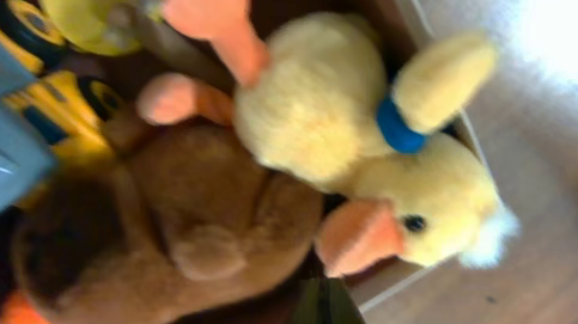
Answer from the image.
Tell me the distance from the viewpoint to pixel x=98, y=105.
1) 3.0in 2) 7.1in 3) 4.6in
2) 7.1in
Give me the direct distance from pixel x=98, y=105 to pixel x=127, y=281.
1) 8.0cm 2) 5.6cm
1) 8.0cm
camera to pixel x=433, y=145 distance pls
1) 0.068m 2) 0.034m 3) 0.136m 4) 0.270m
3) 0.136m
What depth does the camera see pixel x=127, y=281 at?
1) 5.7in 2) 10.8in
1) 5.7in
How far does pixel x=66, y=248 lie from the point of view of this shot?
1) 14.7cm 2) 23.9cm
1) 14.7cm
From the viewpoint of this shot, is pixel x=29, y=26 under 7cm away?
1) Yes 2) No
2) No
